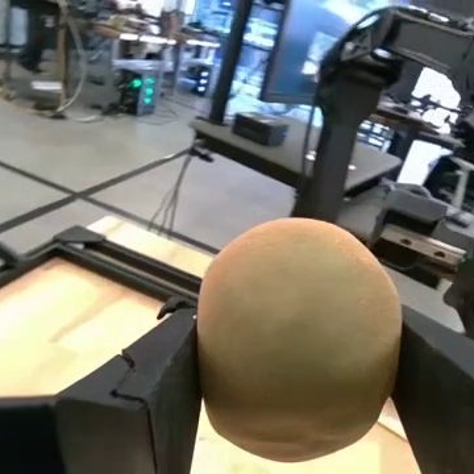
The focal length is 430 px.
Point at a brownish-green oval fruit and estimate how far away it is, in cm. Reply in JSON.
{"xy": [299, 321], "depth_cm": 7.8}
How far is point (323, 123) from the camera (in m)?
0.535
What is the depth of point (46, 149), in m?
3.355
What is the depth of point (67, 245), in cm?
68.4
